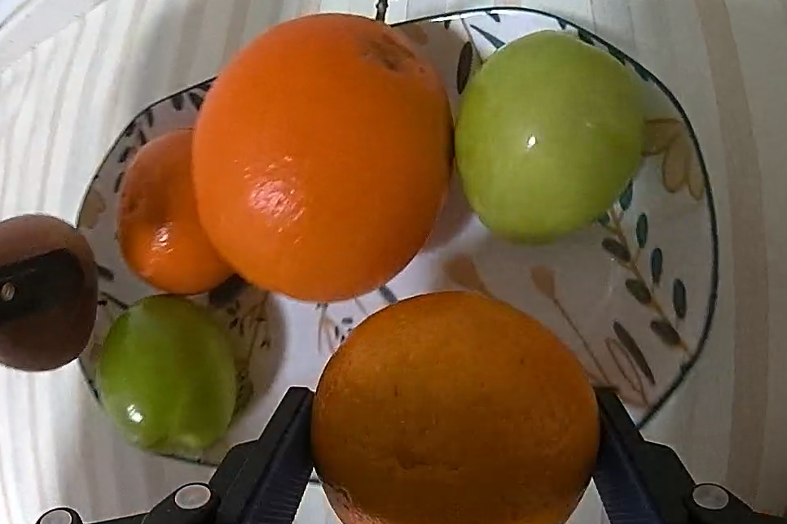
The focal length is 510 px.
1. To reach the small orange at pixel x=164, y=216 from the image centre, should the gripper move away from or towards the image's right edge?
away from
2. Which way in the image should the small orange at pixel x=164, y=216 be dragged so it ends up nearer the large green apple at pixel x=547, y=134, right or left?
right
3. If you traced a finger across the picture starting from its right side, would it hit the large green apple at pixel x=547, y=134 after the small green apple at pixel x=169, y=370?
no
